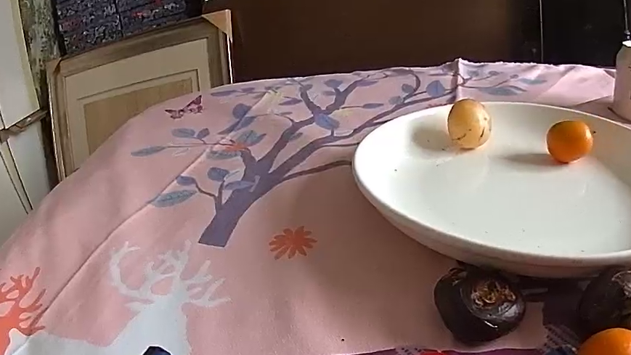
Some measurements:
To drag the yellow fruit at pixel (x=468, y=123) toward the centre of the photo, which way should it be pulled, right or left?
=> left
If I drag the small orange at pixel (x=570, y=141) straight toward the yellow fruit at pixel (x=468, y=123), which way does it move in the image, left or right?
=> left
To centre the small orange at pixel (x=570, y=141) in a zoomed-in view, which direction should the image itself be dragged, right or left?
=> left
